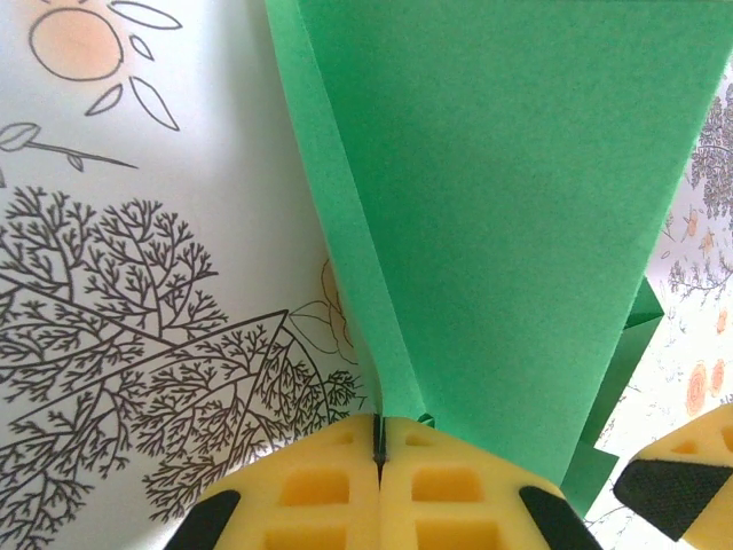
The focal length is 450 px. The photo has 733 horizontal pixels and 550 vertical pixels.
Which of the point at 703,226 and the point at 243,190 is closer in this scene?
the point at 243,190

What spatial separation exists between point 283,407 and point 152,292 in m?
0.038

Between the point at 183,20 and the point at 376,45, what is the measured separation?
0.035 meters

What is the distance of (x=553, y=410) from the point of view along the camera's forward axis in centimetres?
9.8

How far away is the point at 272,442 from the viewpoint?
99 mm

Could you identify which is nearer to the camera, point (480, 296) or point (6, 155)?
point (6, 155)

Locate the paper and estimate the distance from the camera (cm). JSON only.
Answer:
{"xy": [504, 219], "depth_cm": 8.4}

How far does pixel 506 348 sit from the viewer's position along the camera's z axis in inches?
3.76

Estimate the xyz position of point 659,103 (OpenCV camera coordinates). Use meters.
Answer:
(0.043, -0.026, 0.066)

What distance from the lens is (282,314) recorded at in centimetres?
9.8

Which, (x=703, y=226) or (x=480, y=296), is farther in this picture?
(x=703, y=226)

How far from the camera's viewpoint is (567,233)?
80mm

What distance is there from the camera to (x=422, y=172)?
0.291 ft

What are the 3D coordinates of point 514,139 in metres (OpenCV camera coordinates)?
(0.025, -0.024, 0.078)

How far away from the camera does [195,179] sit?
0.276 feet

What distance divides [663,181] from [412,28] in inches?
1.96

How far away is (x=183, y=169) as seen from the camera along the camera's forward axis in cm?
8.3

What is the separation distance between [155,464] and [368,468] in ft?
0.142
